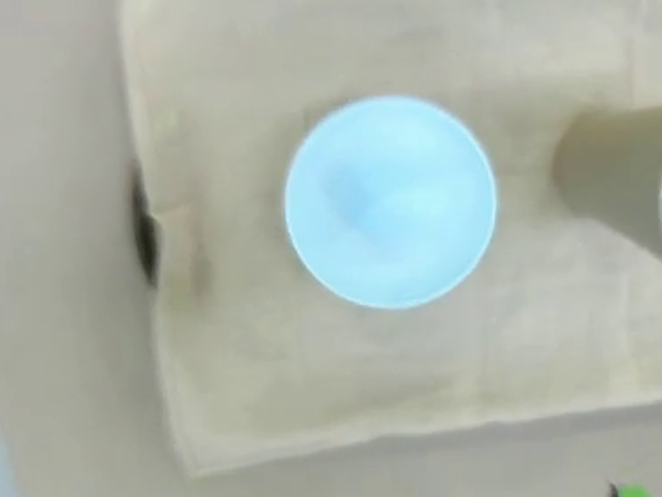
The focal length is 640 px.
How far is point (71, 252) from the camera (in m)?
0.378
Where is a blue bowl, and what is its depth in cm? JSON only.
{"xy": [389, 200], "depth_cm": 36.4}
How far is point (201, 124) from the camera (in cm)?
36.2
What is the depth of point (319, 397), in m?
0.411
